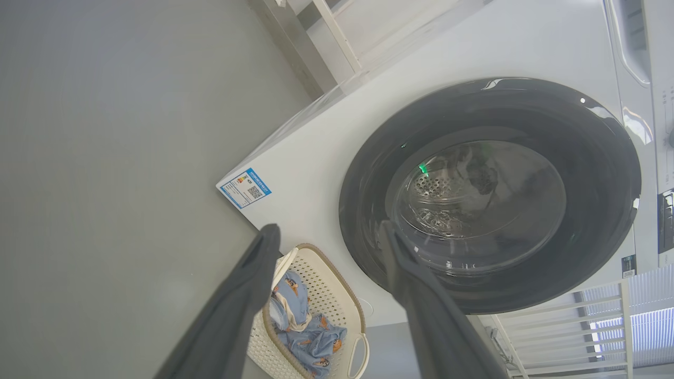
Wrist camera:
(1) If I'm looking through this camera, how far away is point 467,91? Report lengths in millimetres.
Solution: 351 mm, roughly.
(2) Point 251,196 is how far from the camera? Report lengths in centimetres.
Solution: Somewhere near 55.0 cm.
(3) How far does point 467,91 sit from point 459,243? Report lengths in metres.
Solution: Looks like 0.358 m.
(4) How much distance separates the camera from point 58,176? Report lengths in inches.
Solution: About 14.0 in from the camera.
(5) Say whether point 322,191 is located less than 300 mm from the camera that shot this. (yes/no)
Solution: no
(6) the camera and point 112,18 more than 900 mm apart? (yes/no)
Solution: no
